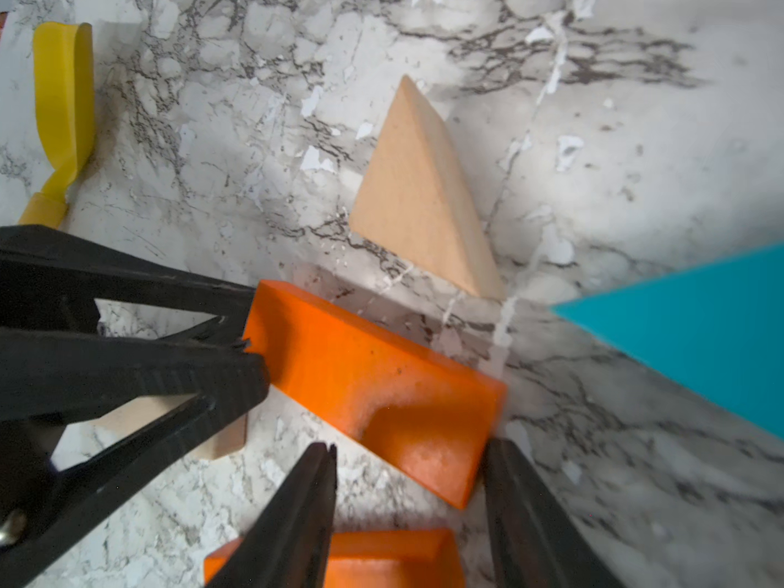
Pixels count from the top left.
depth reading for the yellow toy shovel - 209 mm
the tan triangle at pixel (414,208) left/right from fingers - Right 3 mm
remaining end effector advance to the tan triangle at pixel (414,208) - 22 mm
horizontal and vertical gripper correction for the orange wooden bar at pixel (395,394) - Left 1 mm and up 14 mm
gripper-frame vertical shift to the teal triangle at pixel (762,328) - Up 52 mm
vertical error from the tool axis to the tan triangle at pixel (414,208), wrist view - Up 58 mm
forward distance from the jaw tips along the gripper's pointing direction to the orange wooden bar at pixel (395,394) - 10 mm
